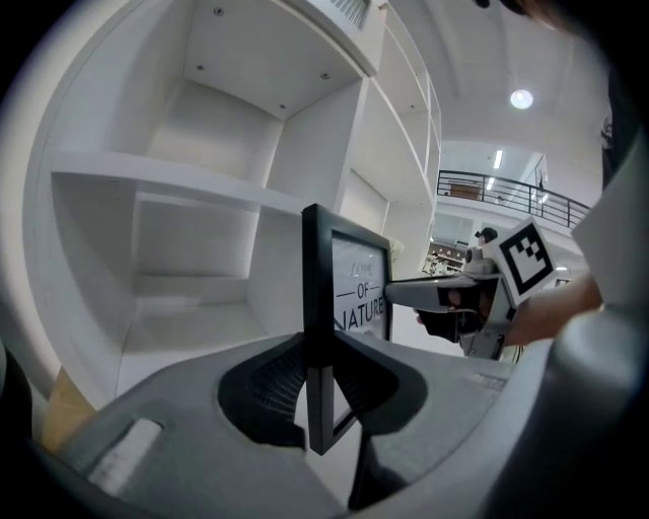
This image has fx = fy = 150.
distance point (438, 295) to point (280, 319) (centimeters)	23.7
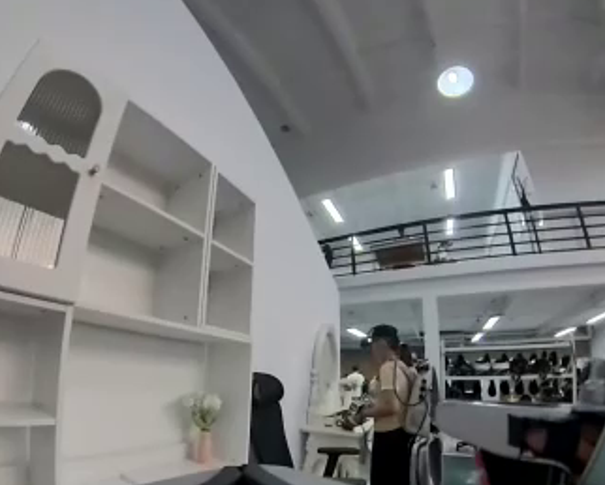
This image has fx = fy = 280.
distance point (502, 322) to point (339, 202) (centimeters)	392.7
